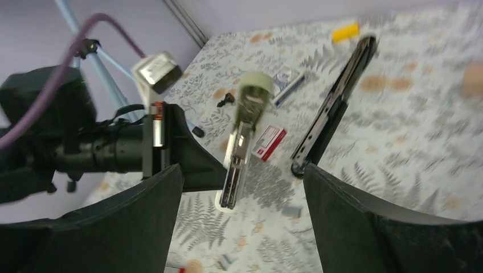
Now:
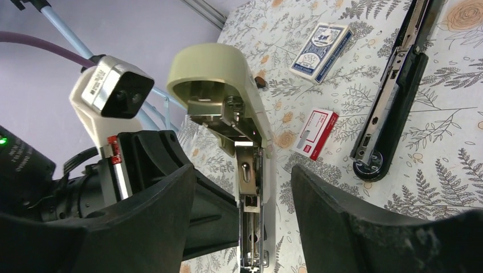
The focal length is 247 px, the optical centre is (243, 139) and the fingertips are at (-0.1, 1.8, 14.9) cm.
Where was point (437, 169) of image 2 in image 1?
[341, 174]
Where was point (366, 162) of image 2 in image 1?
[300, 164]
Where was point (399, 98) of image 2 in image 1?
[327, 126]
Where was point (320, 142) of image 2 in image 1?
[271, 149]
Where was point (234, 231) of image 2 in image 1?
[219, 179]
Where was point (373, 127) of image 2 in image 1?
[308, 142]
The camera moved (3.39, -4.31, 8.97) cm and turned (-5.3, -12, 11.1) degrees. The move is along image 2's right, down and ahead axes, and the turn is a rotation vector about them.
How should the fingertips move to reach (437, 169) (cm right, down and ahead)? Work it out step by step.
In image 1: (341, 174)
Lens distortion: small
Corrected for the turn = (341, 174) rotated by (5.3, 12, -11.1) degrees = (410, 127)
Shift in y = 127 - 169 = -42 px
Pixels from centre = 127 - 139 = -12 px
Depth = (focal length · move down - pixels from centre · move ahead) / shift = (247 · (-4.31) - (-12) · 8.97) / (-42) = (-1064.57 - (-107.64)) / (-42) = -956.93 / (-42) = 22.8 cm
Right of the camera ≈ 18.2 cm
Down from the camera ≈ 2.8 cm
From the fingertips = (right, down, depth) - fingertips = (18.2, 2.8, 22.8) - (-0.1, 1.8, 14.9) = (18.3, 1.0, 7.9) cm
Between the fingers? no
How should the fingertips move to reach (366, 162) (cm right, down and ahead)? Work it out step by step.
In image 1: (300, 164)
Lens distortion: small
Corrected for the turn = (300, 164) rotated by (5.3, 12, -11.1) degrees = (359, 125)
Shift in y = 125 - 162 = -37 px
Pixels from centre = 125 - 139 = -14 px
Depth = (focal length · move down - pixels from centre · move ahead) / shift = (247 · (-4.31) - (-14) · 8.97) / (-37) = (-1064.57 - (-125.58)) / (-37) = -938.99 / (-37) = 25.4 cm
Right of the camera = (x - centre x) · depth / focal length = (366 - 243) · 25.4 / 247 = 12.6 cm
Down from the camera = (y - centre y) · depth / focal length = (162 - 139) · 25.4 / 247 = 2.4 cm
From the fingertips = (right, down, depth) - fingertips = (12.6, 2.4, 25.4) - (-0.1, 1.8, 14.9) = (12.7, 0.6, 10.5) cm
Between the fingers? no
